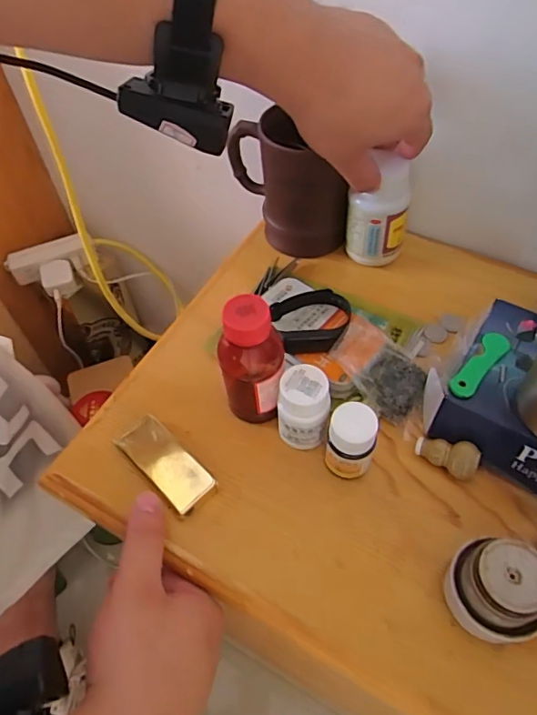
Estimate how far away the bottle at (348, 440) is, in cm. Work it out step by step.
Edge pixels: (358, 401), (344, 479)
Real size across the view ≈ 5.1 cm
Size in pixels = √((358 - 344)² + (479 - 401)²) = 79 px
Focal length ≈ 510 px
Depth = focal length × real size / size in pixels = 510 × 5.1 / 79 = 32.9 cm
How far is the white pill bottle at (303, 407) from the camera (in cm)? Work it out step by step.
Edge pixels: (309, 364), (299, 450)
Real size across the view ≈ 5.9 cm
Size in pixels = √((309 - 299)² + (450 - 364)²) = 87 px
Depth = focal length × real size / size in pixels = 510 × 5.9 / 87 = 34.6 cm
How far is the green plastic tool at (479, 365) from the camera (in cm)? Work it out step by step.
Edge pixels: (502, 335), (453, 396)
Real size across the view ≈ 5.3 cm
Size in pixels = √((502 - 453)² + (396 - 335)²) = 78 px
Depth = focal length × real size / size in pixels = 510 × 5.3 / 78 = 34.7 cm
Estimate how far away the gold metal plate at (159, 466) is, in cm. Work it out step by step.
Edge pixels: (133, 427), (199, 501)
Real size across the view ≈ 6.9 cm
Size in pixels = √((199 - 133)² + (501 - 427)²) = 99 px
Depth = focal length × real size / size in pixels = 510 × 6.9 / 99 = 35.5 cm
